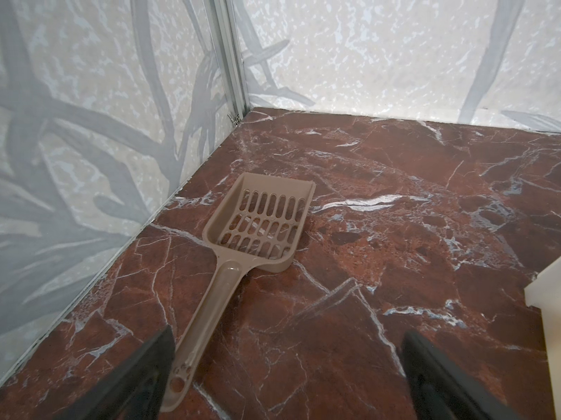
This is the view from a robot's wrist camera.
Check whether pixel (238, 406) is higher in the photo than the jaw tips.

no

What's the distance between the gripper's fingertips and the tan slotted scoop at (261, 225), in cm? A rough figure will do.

15 cm

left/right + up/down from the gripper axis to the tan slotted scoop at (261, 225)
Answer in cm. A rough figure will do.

left: 3 cm / down: 4 cm

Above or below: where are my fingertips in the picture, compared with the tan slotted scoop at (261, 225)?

below

